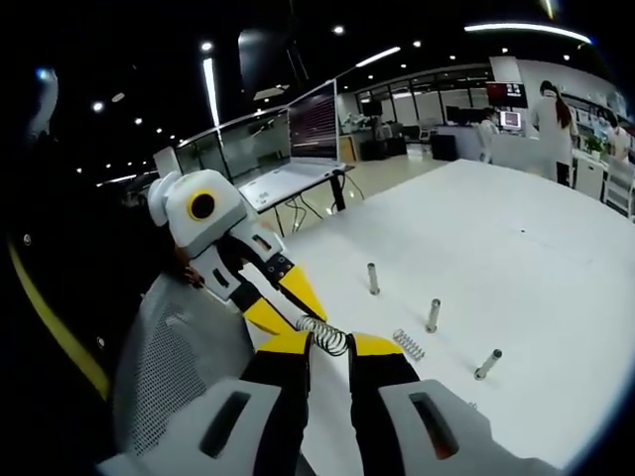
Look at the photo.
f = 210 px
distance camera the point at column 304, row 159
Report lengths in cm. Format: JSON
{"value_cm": 68.6}
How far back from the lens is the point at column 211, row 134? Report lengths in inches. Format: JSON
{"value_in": 188.5}
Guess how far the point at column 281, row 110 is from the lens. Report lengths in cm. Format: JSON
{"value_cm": 508.0}
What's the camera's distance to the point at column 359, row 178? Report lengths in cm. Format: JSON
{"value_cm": 372.3}
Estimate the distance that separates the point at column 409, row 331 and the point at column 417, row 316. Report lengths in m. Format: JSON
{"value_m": 0.029}
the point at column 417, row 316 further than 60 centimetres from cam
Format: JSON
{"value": false}
